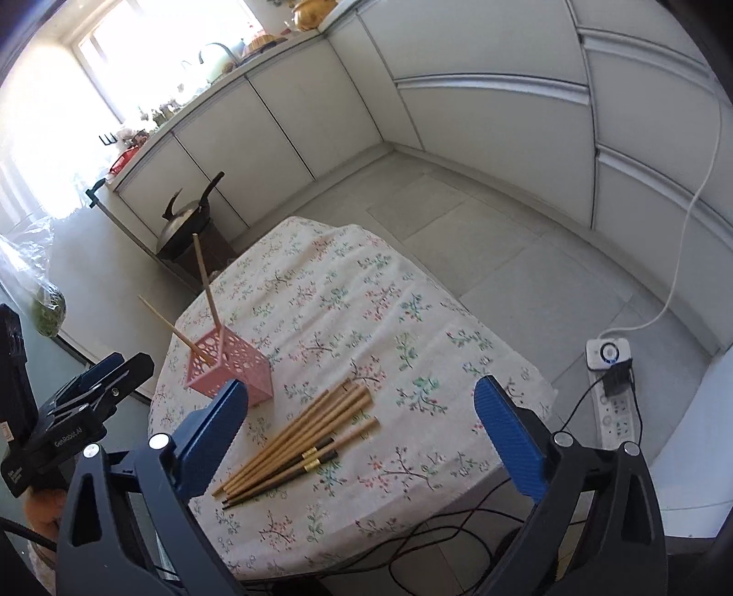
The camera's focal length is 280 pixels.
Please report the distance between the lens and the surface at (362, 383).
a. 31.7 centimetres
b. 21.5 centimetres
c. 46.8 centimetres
a
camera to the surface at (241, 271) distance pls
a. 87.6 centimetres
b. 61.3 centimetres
b
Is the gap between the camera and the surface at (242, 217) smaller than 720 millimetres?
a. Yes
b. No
b
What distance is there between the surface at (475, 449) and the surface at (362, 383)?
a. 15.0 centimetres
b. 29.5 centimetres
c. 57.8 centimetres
a
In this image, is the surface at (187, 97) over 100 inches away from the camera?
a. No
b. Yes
a
